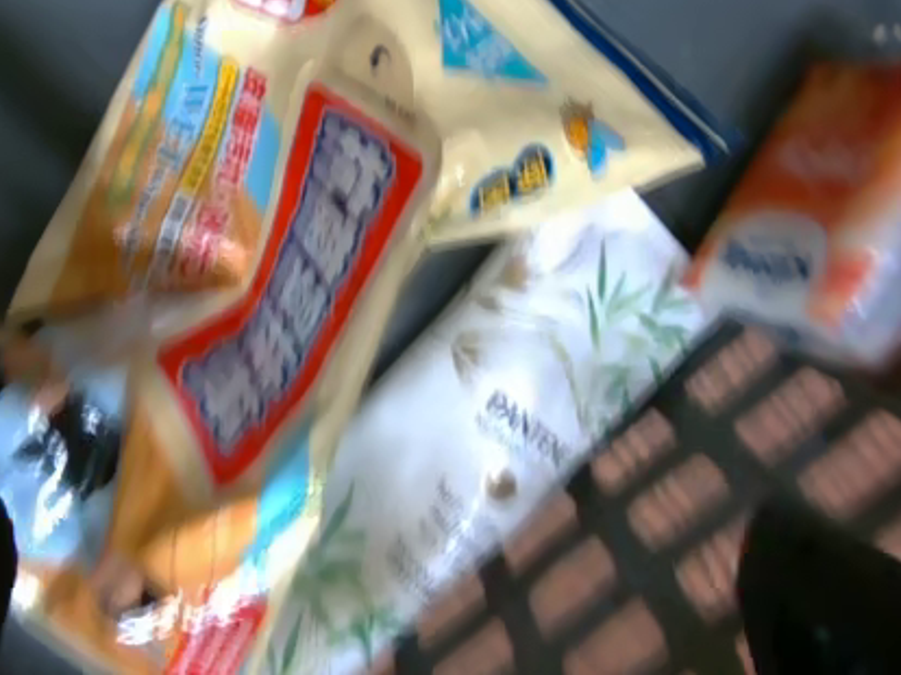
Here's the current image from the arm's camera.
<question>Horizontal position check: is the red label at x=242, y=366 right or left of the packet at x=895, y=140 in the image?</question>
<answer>left</answer>
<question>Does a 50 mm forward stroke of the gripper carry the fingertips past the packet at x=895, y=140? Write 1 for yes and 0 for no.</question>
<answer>0</answer>
